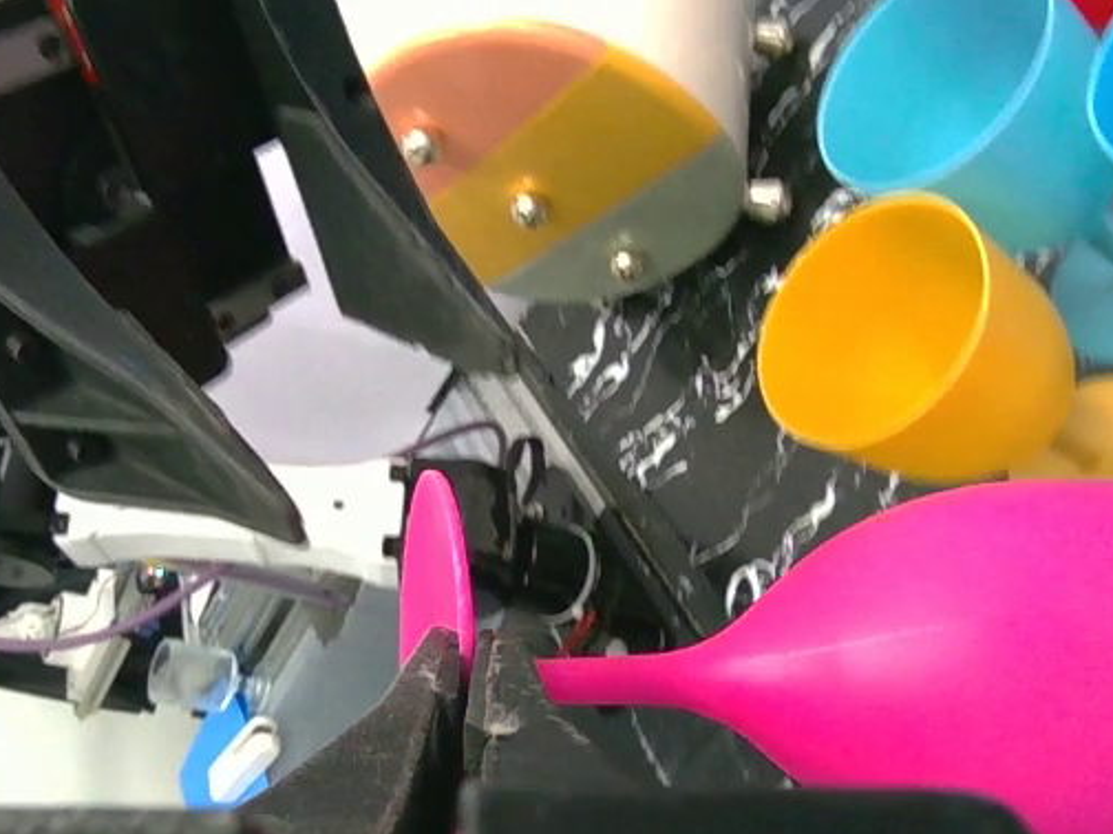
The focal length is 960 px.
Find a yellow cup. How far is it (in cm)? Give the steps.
Position in the image: (913, 329)
Edge pixels: (801, 251), (1020, 460)
Span in pixels = sqrt((1020 - 801)^2 + (460 - 251)^2) = 303 px
Real span: about 10.0 cm
Distance = focal length * real span / span in pixels = 960 * 10.0 / 303 = 31.7 cm
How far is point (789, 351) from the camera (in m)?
0.338
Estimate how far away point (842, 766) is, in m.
0.169
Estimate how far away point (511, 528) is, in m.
0.570
